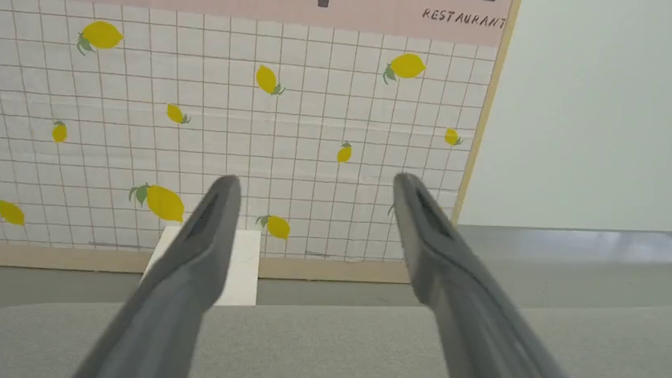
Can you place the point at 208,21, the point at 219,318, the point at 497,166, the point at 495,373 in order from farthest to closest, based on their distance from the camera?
the point at 497,166 → the point at 208,21 → the point at 219,318 → the point at 495,373

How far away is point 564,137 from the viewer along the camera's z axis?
45.76 inches

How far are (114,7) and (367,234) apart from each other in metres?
0.732

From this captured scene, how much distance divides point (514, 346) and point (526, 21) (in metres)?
1.102

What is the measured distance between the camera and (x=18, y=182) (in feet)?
2.617

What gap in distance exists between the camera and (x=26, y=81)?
70.2 centimetres

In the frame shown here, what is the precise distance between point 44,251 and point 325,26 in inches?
32.82

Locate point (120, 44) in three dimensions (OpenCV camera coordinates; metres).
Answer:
(-0.412, -0.276, 0.700)

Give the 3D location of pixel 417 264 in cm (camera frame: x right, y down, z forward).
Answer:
(2.1, 1.9, 10.7)

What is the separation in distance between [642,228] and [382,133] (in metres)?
1.067

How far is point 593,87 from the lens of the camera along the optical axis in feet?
3.619

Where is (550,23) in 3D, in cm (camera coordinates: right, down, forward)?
(53.5, -41.6, 100.1)

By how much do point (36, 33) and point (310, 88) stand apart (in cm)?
53.2

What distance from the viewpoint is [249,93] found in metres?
0.788

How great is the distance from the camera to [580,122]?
1150mm

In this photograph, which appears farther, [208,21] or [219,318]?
[208,21]

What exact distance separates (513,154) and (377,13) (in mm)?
633

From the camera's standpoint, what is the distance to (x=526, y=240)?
1.329m

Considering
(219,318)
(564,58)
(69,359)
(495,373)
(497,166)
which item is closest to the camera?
(495,373)

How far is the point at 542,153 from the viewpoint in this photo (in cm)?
117.7

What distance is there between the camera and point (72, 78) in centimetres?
71.4

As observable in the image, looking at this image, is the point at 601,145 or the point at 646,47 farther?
the point at 601,145

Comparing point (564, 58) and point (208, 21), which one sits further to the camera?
point (564, 58)
